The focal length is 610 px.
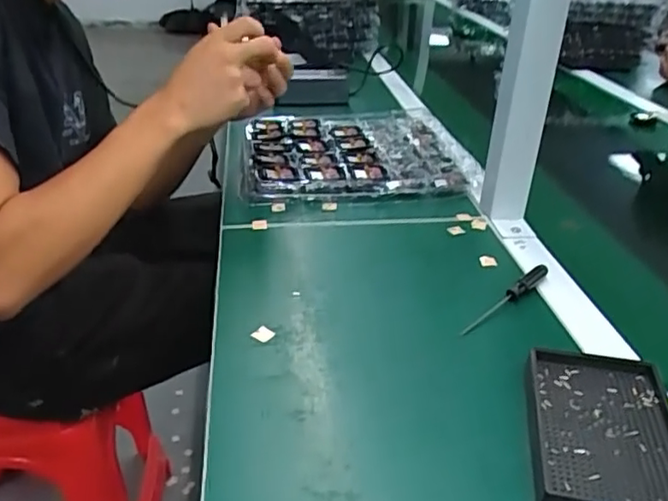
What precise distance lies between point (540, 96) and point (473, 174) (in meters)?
0.14

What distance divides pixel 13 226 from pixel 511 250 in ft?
1.61

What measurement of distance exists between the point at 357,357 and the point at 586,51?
125.9 centimetres

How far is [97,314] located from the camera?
782mm

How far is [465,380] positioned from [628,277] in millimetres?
450

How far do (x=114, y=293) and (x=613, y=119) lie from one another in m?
1.28

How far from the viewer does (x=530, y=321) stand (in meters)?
0.54

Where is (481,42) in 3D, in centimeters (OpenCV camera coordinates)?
(51.9, -73.5, 216.5)

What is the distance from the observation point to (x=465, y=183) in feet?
2.45

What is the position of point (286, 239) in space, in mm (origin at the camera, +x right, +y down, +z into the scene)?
(-51, -11, 656)

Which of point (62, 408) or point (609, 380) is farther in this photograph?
point (62, 408)

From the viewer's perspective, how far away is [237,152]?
87.8cm

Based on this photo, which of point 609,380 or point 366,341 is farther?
point 366,341

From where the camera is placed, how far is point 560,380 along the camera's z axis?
44.6 centimetres

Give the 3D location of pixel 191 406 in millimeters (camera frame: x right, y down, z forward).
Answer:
(-334, 365, 1435)

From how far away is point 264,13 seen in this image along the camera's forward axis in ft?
4.29

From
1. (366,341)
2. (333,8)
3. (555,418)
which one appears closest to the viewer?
(555,418)

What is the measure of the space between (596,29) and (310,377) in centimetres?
130.3

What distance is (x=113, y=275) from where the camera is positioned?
80.1cm

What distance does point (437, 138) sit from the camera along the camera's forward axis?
0.87 metres

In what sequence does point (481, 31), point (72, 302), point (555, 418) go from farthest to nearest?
point (481, 31)
point (72, 302)
point (555, 418)

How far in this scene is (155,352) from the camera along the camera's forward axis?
0.83m

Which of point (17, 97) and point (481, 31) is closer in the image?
point (17, 97)
